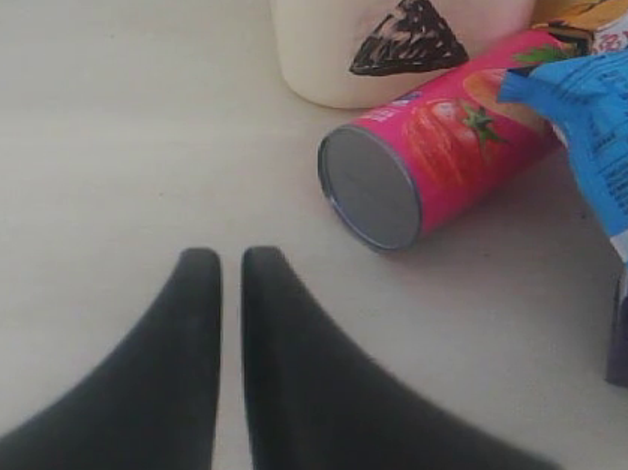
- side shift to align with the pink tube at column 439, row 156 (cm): 9.5 right
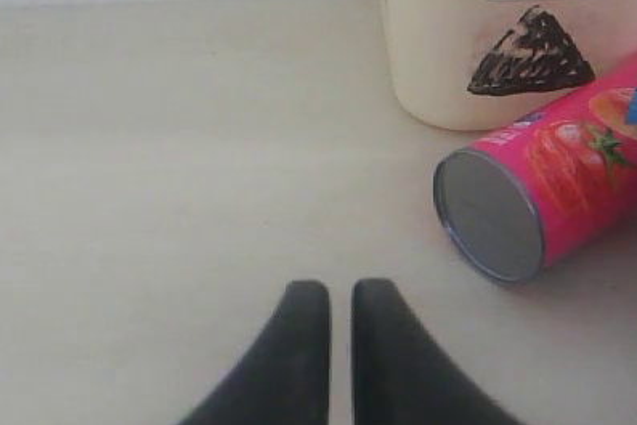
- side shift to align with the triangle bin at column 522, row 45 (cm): 9.9 right
